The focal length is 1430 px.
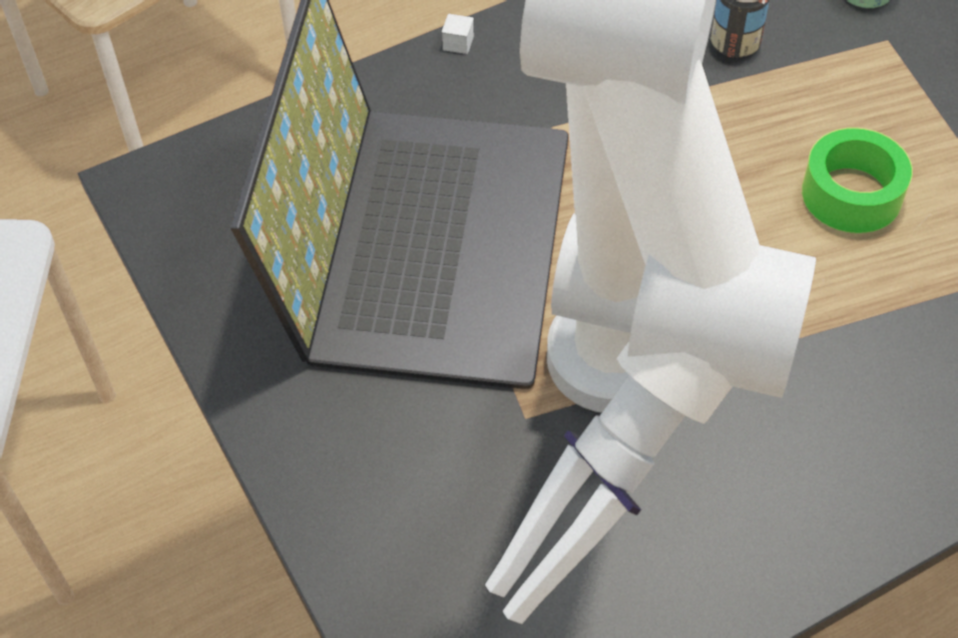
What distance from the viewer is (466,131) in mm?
1638

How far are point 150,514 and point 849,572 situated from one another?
1.384m

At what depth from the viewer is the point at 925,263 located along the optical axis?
5.034ft

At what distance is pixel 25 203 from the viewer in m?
2.778

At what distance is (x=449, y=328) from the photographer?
58.30 inches

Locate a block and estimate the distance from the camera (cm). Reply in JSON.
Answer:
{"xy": [457, 34], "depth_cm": 170.5}

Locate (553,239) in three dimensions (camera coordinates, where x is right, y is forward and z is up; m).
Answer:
(0.080, 1.547, 0.086)

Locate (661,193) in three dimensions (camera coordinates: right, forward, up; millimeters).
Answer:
(119, 935, 82)

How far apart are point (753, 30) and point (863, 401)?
0.488 metres

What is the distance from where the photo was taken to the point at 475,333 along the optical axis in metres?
1.477

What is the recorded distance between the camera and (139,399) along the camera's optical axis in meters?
2.517

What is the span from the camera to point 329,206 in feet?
4.995

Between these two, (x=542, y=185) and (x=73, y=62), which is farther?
(x=73, y=62)

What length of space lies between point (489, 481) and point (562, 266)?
0.231m

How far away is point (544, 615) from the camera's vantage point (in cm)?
131.1

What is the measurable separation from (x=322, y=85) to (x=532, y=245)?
27.9cm

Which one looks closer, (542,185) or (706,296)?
(706,296)
